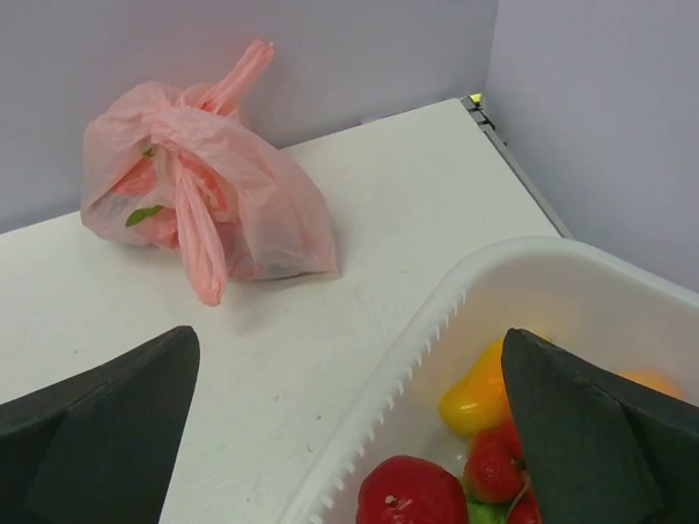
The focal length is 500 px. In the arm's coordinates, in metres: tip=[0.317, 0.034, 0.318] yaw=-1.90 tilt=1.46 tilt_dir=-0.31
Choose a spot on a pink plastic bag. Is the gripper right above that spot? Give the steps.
Pink plastic bag: pixel (197, 191)
Spot straight below the gripper: (379, 478)
Offset right in the picture ≈ -0.165 m
Offset up in the picture ≈ 0.257 m
Picture right, in the arm's axes = (cos(yaw), sin(yaw)) = (cos(-1.90), sin(-1.90)) = (-0.323, -0.946)
Picture up, in the arm's axes = (-sin(yaw), cos(yaw)) = (0.946, -0.323)
Move = offset right × picture right + offset up × picture up = -0.165 × (-0.323, -0.946) + 0.257 × (0.946, -0.323) = (0.296, 0.073) m
Target = tip + move = (0.317, 0.034) + (0.296, 0.073) = (0.613, 0.107) m
Distance to move = √(0.296² + 0.073²) = 0.305 m
Lined up (within 0.02 m)? 0.305 ≥ 0.02, so no
